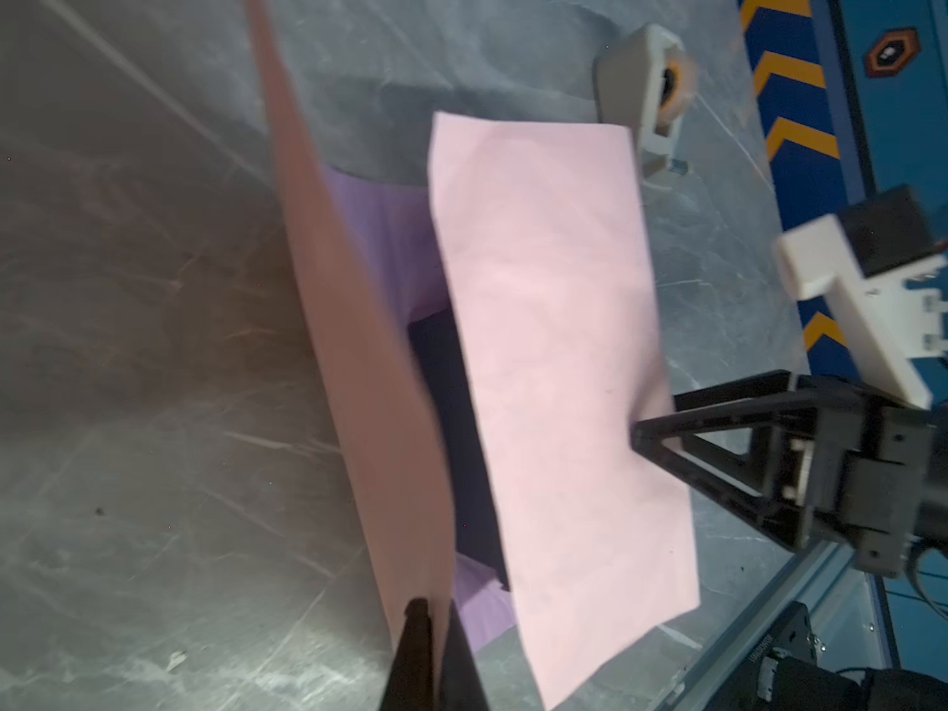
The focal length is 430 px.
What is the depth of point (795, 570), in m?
0.48
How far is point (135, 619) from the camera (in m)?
0.18
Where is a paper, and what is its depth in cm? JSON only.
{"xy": [536, 204], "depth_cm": 20.7}
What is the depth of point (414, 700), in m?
0.07
